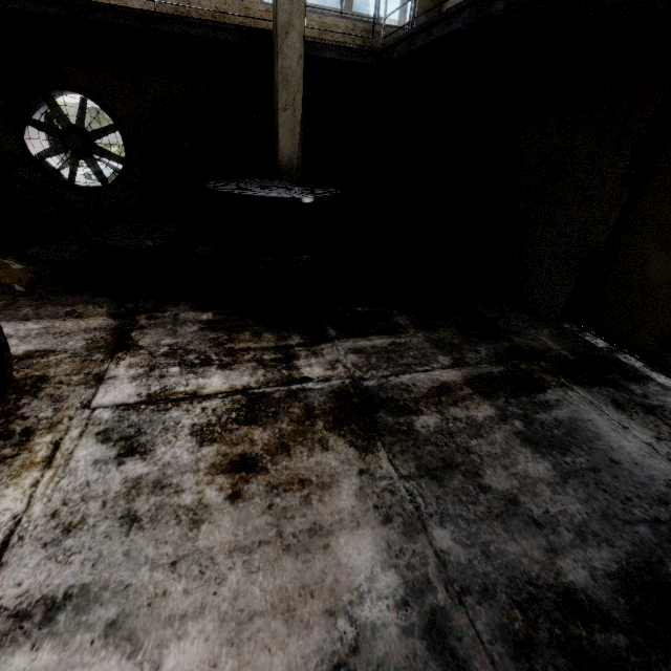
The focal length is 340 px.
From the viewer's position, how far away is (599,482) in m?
3.02

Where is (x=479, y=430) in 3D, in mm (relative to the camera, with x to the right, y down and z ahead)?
(1498, 986, 3486)

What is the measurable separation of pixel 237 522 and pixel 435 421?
213 cm

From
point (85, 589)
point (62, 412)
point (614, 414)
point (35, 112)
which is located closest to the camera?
point (85, 589)

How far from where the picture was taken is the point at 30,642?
6.04ft

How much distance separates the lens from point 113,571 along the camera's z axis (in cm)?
216

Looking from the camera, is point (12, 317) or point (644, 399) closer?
point (644, 399)

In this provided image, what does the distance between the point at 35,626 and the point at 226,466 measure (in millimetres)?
1360

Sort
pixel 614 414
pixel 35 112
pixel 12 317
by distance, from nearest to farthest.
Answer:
pixel 614 414
pixel 12 317
pixel 35 112

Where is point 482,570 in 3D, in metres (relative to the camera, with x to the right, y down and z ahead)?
(1.02, 1.63, 2.32)

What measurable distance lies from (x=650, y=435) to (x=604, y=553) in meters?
1.86

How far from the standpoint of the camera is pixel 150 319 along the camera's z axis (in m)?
5.00

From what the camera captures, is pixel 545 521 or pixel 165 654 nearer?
pixel 165 654

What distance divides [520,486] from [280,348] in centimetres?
309

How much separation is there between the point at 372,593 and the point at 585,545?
5.51ft

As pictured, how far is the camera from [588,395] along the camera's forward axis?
4.13 m

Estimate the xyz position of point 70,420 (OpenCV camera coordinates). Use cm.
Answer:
(-253, 82, 321)

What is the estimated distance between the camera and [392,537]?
247 centimetres

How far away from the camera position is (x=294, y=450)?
122 inches

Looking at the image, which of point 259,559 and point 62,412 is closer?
point 259,559

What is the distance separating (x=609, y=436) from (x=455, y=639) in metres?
2.78

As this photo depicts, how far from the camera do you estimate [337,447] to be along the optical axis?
3162 millimetres

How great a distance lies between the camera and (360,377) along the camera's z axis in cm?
412
